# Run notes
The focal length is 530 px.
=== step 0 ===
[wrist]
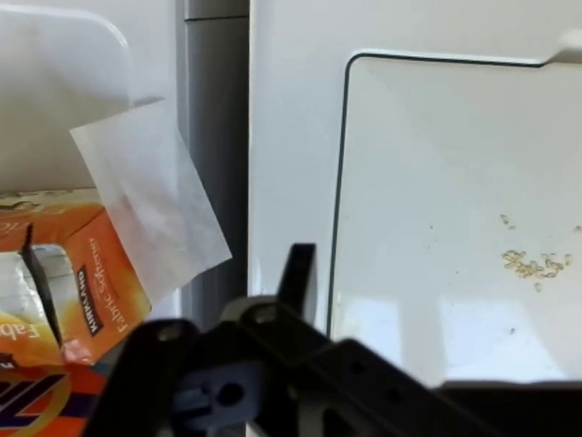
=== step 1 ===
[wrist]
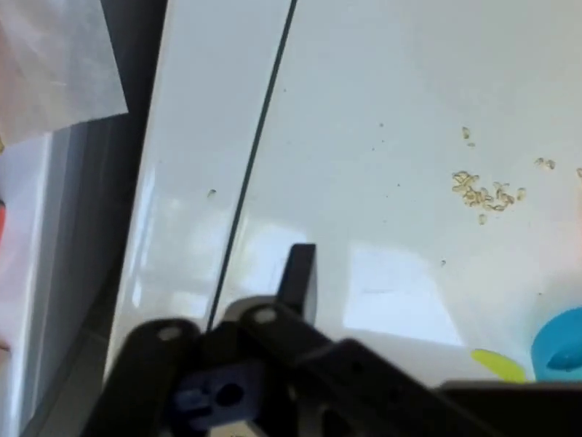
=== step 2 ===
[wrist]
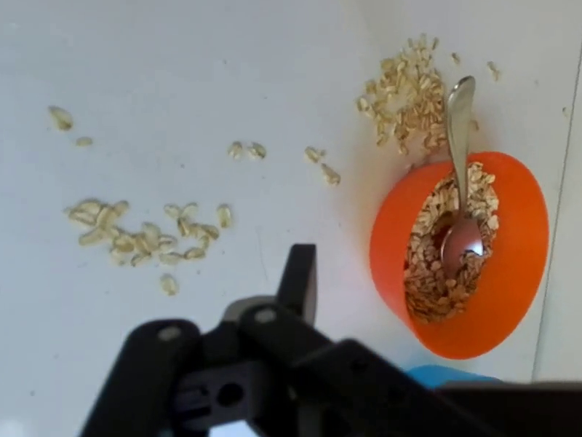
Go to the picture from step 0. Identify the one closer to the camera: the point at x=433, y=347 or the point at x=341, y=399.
It's the point at x=341, y=399.
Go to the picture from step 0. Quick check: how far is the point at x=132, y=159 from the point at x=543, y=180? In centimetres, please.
Roughly 37.9 cm.
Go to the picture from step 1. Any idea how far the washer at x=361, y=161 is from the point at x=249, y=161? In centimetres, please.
I get 9.2 cm.
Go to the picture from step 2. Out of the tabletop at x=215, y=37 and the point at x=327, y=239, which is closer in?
The closer one is the tabletop at x=215, y=37.
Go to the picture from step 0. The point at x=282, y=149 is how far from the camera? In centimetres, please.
The depth is 49.4 cm.
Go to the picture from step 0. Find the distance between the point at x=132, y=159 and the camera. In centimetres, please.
The point at x=132, y=159 sits about 49.2 cm away.
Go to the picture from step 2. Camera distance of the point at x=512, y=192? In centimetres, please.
It's roughly 31.7 cm from the lens.
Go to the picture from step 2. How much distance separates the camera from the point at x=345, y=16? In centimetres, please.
Depth: 28.3 cm.
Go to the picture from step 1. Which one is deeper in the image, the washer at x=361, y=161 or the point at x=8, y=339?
the point at x=8, y=339
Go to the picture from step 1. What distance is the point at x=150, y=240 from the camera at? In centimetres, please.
47.9 cm from the camera.
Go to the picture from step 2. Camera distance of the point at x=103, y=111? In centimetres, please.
24.1 cm, roughly.
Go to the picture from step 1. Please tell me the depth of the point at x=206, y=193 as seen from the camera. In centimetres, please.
45.9 cm, roughly.
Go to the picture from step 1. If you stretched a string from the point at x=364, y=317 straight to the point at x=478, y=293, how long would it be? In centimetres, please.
Around 11.5 cm.
